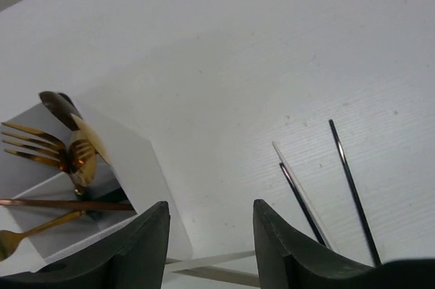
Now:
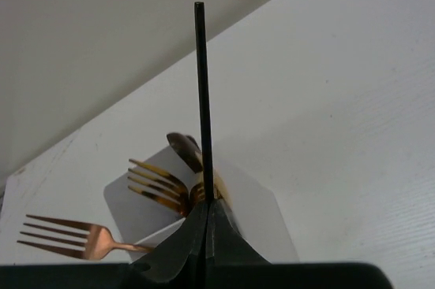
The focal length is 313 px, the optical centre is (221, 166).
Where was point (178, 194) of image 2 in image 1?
[56, 152]
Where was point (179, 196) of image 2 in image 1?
[58, 154]
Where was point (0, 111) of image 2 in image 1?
out of view
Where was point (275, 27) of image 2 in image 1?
out of view
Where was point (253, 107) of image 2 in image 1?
[128, 55]
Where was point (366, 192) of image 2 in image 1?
[226, 140]
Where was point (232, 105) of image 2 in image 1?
[107, 51]
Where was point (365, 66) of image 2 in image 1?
[231, 26]
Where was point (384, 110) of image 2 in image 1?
[243, 69]
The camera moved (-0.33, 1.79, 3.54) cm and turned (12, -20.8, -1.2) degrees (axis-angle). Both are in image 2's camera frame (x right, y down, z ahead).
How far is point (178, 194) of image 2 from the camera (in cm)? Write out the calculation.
In image 1: (56, 152)
Lens distortion: small
Without the rotation = (56, 152) rotated by (-12, 20.8, 1.2) degrees = (182, 215)
Shift in y = 215 - 194 = 21 px
Pixels from centre = 215 - 166 = 49 px
Depth = (focal length · move down - pixels from centre · move ahead) / shift = (313 · 1.79 - 49 · 3.54) / 21 = (560.27 - 173.46) / 21 = 386.81 / 21 = 18.4 cm
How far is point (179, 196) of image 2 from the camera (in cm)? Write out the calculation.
In image 1: (58, 154)
Lens distortion: small
Without the rotation = (58, 154) rotated by (-12, 20.8, 1.2) degrees = (183, 217)
Shift in y = 217 - 196 = 21 px
Pixels from centre = 217 - 166 = 51 px
Depth = (focal length · move down - pixels from centre · move ahead) / shift = (313 · 1.79 - 51 · 3.54) / 21 = (560.27 - 180.54) / 21 = 379.73 / 21 = 18.1 cm
